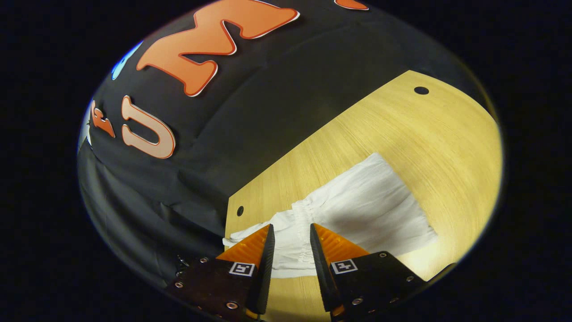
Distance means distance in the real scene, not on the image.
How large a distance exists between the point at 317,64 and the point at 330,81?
0.218ft

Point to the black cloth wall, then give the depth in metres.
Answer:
(268,112), 0.362 metres

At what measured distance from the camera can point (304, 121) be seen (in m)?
0.412

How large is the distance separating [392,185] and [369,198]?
5.3 cm

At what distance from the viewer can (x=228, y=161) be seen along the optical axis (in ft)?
1.623

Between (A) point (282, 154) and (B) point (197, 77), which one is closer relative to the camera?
(B) point (197, 77)

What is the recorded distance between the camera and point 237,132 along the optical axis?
40.1 centimetres

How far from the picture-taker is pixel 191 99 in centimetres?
27.6

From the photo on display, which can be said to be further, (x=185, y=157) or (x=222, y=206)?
(x=222, y=206)

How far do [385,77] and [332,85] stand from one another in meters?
0.219

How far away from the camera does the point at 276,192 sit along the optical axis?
45.5 cm

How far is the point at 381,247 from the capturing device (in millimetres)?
148

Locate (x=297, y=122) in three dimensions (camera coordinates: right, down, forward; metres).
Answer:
(0.032, -0.143, 0.410)

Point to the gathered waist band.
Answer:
(300,207)

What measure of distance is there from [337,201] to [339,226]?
5.8 cm

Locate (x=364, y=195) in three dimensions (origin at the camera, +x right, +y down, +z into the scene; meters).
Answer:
(0.139, 0.063, 0.224)

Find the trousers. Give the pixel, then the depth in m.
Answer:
(357,210), 0.212 m

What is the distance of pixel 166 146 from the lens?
37.8 cm

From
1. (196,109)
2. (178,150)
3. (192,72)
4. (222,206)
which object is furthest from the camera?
(222,206)

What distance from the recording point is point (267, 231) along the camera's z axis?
0.422ft
